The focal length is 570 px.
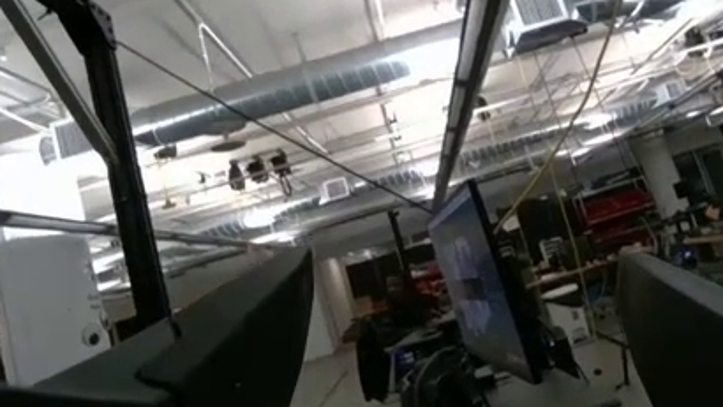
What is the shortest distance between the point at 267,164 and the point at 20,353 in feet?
7.464

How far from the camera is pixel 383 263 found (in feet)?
17.505

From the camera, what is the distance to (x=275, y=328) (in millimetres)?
89

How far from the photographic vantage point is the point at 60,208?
3899 millimetres

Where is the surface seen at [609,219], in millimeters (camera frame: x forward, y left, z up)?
(5155, -2310, -149)

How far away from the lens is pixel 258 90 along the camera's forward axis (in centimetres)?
359.1

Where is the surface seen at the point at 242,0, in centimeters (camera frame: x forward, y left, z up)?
(319.1, 65.0, 112.2)

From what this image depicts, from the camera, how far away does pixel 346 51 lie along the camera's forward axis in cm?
356.4

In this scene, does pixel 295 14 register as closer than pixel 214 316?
No

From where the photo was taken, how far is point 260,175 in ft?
16.680

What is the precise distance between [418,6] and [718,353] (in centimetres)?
374.7

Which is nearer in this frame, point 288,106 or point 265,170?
point 288,106

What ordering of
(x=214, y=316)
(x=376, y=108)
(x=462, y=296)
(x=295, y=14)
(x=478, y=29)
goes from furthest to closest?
1. (x=376, y=108)
2. (x=295, y=14)
3. (x=478, y=29)
4. (x=462, y=296)
5. (x=214, y=316)

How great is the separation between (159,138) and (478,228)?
294.4 cm

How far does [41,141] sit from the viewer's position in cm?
384.9

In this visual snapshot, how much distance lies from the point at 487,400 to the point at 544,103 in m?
4.083

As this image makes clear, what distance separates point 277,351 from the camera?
90 millimetres

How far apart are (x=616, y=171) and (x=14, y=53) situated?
15.595 feet

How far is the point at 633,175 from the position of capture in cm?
519.6

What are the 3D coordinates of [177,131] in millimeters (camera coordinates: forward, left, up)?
(3681, 1137, 455)

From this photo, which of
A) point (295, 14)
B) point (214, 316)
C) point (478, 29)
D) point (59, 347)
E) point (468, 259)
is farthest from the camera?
point (59, 347)

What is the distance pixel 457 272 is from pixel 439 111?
3.897m

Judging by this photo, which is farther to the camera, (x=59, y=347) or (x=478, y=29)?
(x=59, y=347)
